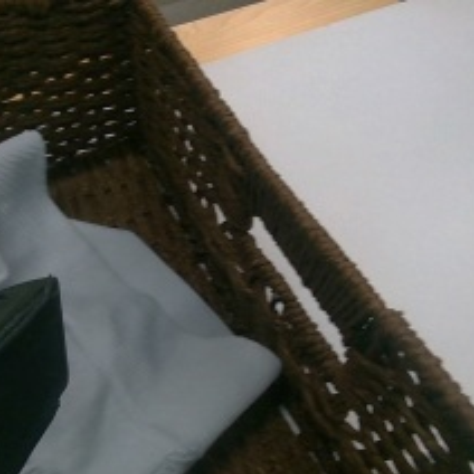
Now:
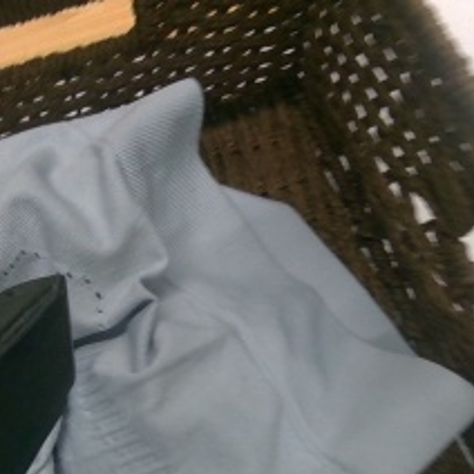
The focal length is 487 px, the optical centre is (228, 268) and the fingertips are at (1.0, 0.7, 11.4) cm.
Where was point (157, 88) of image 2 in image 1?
[4, 140]
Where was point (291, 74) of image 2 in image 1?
[136, 130]
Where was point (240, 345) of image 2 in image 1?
[71, 339]
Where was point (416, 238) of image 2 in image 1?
[219, 238]
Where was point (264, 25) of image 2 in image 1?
[101, 88]
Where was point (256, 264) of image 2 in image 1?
[100, 280]
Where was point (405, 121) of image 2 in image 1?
[198, 147]
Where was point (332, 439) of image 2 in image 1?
[152, 410]
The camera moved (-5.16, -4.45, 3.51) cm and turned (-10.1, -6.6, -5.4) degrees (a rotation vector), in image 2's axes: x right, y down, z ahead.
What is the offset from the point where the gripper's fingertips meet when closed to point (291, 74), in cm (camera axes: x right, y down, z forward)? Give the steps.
Match in image 1: (136, 130)
Lens distortion: small
With the camera's turn undone = (136, 130) rotated by (10.1, 6.6, 5.4) degrees = (207, 28)
Disparity in x = 207 - 291 = -84 px
Pixels from centre = 207 - 228 = -21 px
Depth = (focal length × move right - pixels from centre × move ahead) / disparity = (487 × (-5.16) - (-21) × 3.51) / (-84) = (-2512.92 - (-73.71)) / (-84) = -2439.21 / (-84) = 29.0 cm
Right of the camera = (x - centre x) × depth / focal length = (291 - 228) × 29.0 / 487 = 3.8 cm
Down from the camera = (y - centre y) × depth / focal length = (74 - 268) × 29.0 / 487 = -11.6 cm
From the fingertips = (right, down, depth) - fingertips = (3.8, -11.6, 29.0) - (1.0, 0.7, 11.4) = (2.8, -12.3, 17.6) cm
If I closed now, would that point be between the fingertips? no
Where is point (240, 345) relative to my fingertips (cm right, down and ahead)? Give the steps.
Match in image 1: (71, 339)
Lens distortion: small
With the camera's turn undone = (71, 339) rotated by (10.1, 6.6, 5.4) degrees = (130, 240)
Disparity in x = 130 - 240 = -110 px
Pixels from centre = 130 - 228 = -98 px
Depth = (focal length × move right - pixels from centre × move ahead) / disparity = (487 × (-5.16) - (-98) × 3.51) / (-110) = (-2512.92 - (-343.98)) / (-110) = -2168.94 / (-110) = 19.7 cm
Right of the camera = (x - centre x) × depth / focal length = (240 - 228) × 19.7 / 487 = 0.5 cm
Down from the camera = (y - centre y) × depth / focal length = (345 - 268) × 19.7 / 487 = 3.1 cm
From the fingertips = (right, down, depth) - fingertips = (0.5, 3.1, 19.7) - (1.0, 0.7, 11.4) = (-0.5, 2.4, 8.3) cm
If I closed now, would that point be between the fingertips? no
